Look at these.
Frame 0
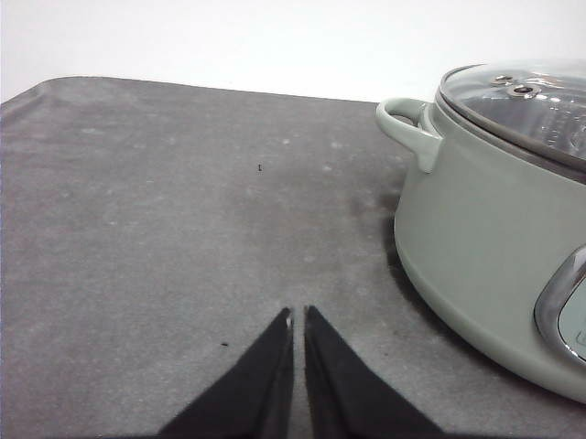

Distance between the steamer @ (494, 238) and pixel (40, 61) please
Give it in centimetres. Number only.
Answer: 74.8
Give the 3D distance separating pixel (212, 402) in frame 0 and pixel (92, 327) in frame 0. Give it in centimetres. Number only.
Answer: 21.3
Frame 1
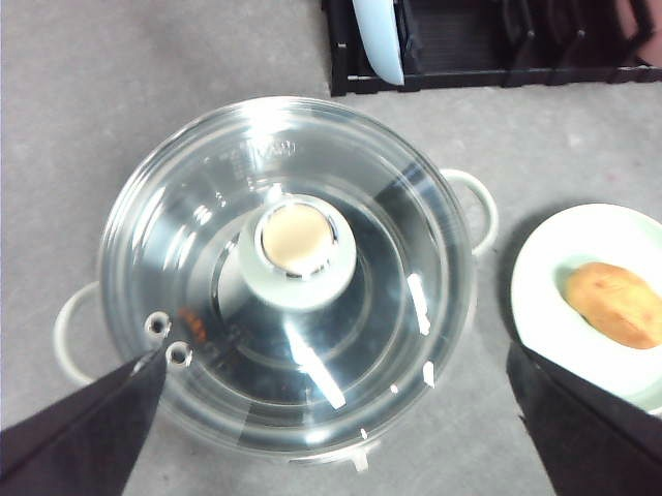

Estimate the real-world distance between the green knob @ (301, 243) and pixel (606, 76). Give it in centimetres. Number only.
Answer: 45.8
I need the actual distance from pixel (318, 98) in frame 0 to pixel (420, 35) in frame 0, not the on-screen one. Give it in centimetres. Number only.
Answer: 19.1
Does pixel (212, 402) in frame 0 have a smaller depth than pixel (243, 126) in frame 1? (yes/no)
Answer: yes
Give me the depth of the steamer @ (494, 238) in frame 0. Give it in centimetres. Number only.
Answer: 22.2
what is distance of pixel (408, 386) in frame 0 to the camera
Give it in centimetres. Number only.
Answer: 24.4
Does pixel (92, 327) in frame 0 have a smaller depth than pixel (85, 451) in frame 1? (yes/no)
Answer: no
